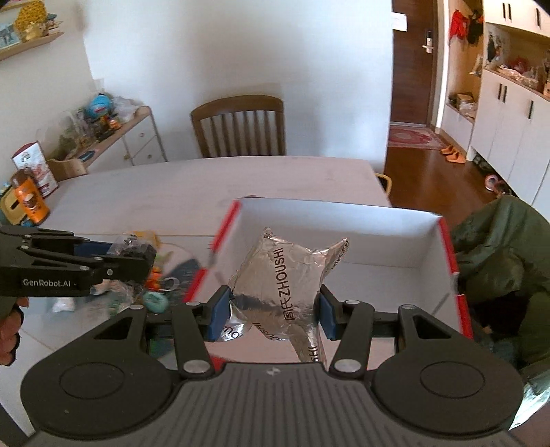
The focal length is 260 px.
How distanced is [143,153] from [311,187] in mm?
1046

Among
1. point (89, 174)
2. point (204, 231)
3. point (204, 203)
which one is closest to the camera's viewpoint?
point (204, 231)

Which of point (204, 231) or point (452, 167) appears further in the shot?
point (452, 167)

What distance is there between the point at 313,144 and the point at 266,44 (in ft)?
1.923

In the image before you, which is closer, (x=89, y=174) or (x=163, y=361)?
(x=163, y=361)

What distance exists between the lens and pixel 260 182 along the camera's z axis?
1.852 ft

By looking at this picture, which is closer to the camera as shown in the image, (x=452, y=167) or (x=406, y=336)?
(x=406, y=336)

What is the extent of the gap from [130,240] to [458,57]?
313.7cm

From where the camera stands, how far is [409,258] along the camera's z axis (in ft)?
1.103

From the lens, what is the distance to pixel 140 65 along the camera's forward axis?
102.7 cm

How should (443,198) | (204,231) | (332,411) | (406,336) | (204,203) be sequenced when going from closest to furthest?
1. (332,411)
2. (406,336)
3. (204,231)
4. (204,203)
5. (443,198)

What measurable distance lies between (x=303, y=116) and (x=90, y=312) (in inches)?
47.86

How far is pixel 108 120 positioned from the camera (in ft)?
3.365

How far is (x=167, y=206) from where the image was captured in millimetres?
539

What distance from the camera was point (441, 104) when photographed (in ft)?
7.075

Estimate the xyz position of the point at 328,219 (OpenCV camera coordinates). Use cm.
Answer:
(7.3, -1.3, 33.3)

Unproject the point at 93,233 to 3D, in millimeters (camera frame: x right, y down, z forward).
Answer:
(-424, 11, 503)

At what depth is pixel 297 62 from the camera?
1018 millimetres

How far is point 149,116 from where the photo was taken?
3.934 feet

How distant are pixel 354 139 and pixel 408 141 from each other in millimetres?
1424

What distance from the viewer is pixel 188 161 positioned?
68.6 cm

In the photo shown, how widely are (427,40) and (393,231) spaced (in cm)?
294.7

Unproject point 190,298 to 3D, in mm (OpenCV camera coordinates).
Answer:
(-80, 67, 235)
